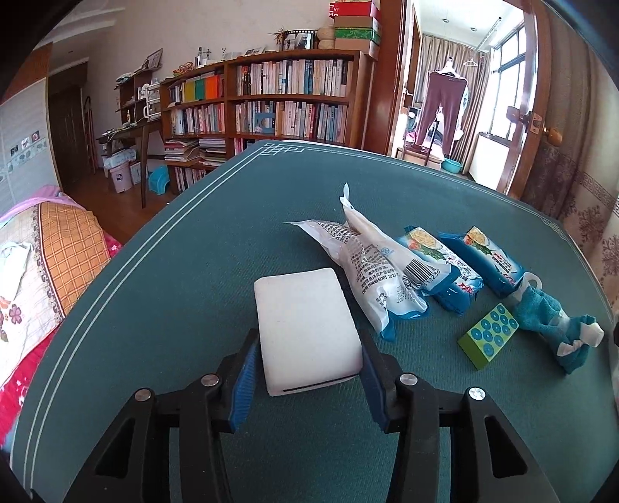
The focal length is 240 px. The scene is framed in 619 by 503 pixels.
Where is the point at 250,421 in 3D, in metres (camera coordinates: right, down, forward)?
(-0.033, 0.081, 0.108)

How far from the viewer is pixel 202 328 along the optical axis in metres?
0.15

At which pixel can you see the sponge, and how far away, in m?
(308,329), 0.106 m

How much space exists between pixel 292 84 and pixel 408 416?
1411 millimetres

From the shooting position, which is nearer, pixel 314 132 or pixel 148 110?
pixel 314 132

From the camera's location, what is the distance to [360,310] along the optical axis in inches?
6.38

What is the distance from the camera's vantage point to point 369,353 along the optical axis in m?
0.10

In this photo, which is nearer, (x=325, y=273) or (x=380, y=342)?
(x=325, y=273)

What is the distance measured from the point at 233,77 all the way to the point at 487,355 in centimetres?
166.0

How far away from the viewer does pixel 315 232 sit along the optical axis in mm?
178

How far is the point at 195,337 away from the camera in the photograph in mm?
142

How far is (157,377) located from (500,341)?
0.24 metres

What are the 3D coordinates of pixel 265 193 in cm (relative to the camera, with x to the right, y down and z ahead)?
(-5.6, -9.7, 28.1)

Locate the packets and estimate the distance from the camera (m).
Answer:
[377,279], 0.135 m

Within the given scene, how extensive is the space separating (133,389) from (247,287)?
0.375ft

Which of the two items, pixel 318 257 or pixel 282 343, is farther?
pixel 318 257

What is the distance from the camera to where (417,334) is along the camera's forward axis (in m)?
0.15

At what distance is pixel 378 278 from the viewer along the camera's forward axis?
0.14 m

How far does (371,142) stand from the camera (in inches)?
45.85
